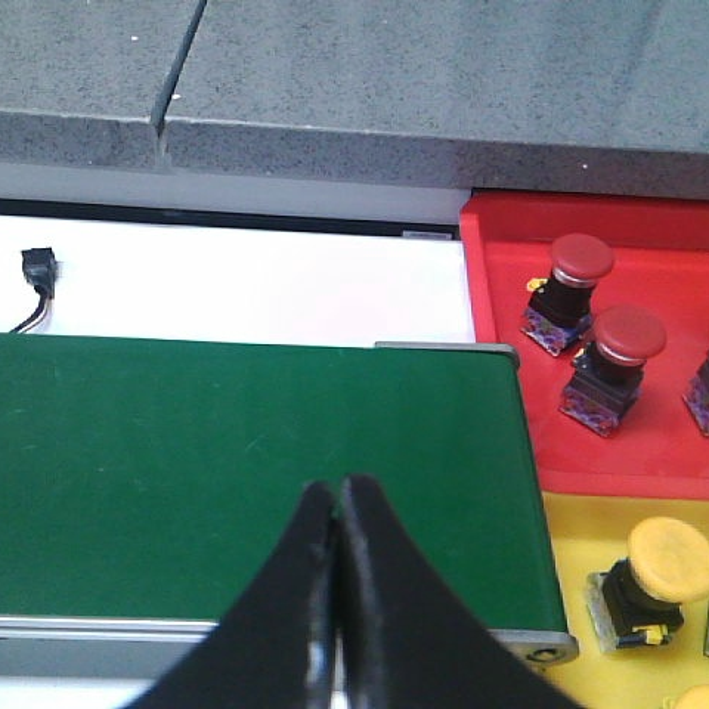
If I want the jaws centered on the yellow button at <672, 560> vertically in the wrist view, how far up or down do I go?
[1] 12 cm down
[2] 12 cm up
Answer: 1
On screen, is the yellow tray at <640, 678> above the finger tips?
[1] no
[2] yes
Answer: 1
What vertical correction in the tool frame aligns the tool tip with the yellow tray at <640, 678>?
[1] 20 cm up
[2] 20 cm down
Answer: 2
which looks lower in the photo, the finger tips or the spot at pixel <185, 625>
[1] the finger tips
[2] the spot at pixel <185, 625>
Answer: 2
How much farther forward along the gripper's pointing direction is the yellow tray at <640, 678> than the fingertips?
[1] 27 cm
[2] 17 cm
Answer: 2
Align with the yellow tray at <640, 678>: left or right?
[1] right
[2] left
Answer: 1
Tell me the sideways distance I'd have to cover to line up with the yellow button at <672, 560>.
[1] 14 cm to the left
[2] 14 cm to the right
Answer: 2
